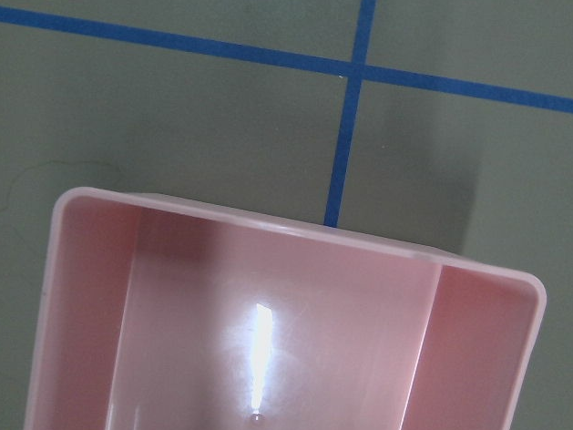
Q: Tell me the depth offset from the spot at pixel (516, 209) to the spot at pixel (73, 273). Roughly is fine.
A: -9 cm
